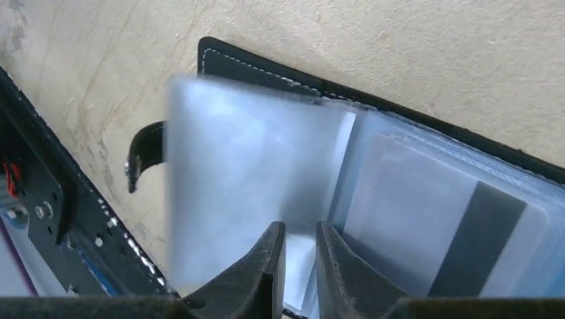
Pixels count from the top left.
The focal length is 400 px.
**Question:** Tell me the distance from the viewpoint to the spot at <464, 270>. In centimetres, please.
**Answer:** Approx. 11 centimeters

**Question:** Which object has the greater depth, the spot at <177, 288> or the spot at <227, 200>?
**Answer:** The spot at <177, 288>

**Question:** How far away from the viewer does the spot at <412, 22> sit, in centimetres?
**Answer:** Approx. 12 centimeters

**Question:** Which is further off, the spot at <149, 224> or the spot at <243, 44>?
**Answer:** The spot at <149, 224>

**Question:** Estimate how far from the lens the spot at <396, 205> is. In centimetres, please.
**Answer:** Approx. 12 centimeters

